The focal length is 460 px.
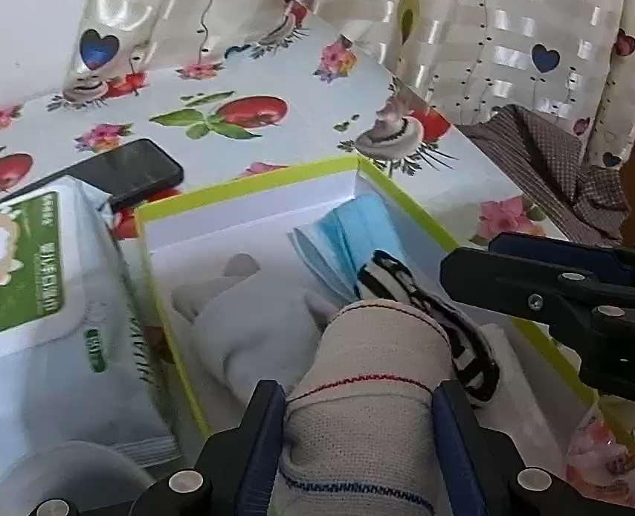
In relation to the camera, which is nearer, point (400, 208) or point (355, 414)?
point (355, 414)

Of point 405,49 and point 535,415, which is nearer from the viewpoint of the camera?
point 535,415

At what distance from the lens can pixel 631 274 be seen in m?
0.14

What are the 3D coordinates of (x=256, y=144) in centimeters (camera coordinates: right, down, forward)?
(-5.2, -9.5, 37.3)

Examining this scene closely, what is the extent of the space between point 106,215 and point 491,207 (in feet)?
0.82

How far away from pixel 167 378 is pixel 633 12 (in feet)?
2.68

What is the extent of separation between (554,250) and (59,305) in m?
0.19

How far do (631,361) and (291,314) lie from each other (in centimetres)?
12.5

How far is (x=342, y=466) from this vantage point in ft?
0.33

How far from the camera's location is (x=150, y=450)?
155mm

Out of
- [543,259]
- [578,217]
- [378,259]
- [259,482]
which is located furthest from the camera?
[578,217]

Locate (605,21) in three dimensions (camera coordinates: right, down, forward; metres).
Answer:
(0.437, -0.377, 0.537)

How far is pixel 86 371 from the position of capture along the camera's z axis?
14.6 centimetres

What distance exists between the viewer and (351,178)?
12.12 inches

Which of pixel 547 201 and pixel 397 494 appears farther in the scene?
pixel 547 201

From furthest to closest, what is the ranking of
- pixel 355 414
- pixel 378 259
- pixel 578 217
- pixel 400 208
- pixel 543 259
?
pixel 578 217
pixel 400 208
pixel 378 259
pixel 543 259
pixel 355 414

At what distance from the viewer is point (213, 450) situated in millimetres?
89

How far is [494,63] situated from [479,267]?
63.9 centimetres

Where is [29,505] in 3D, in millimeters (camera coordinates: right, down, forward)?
(-92, 75, 106)

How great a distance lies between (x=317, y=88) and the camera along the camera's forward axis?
0.43m

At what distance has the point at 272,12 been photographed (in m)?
0.48

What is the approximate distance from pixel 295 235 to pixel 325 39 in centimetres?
26.9

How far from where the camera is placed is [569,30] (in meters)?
0.57
